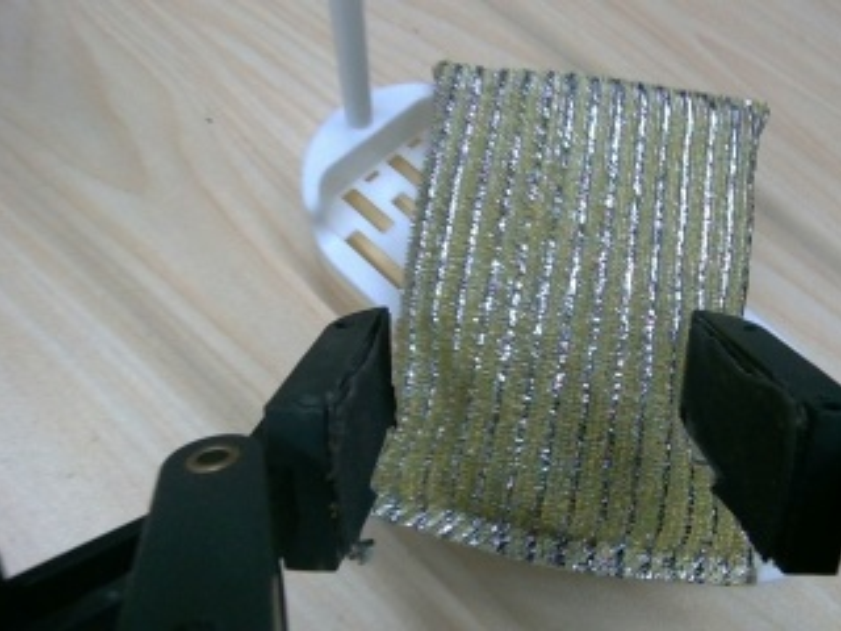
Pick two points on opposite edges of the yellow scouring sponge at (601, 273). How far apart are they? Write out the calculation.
True span: about 11.6 cm
Opposite edges: (559, 565), (630, 81)
Span in pixels = sqrt((630 - 559)^2 + (565 - 81)^2) = 489 px
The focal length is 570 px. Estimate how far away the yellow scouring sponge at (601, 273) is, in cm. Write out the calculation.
Distance = focal length * true span / span in pixels = 570 * 11.6 / 489 = 13.5 cm
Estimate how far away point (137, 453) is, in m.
0.146
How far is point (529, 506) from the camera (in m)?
0.125
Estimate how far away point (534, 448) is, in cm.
12.7
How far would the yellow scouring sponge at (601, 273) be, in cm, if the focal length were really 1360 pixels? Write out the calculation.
Distance = focal length * true span / span in pixels = 1360 * 11.6 / 489 = 32.3 cm
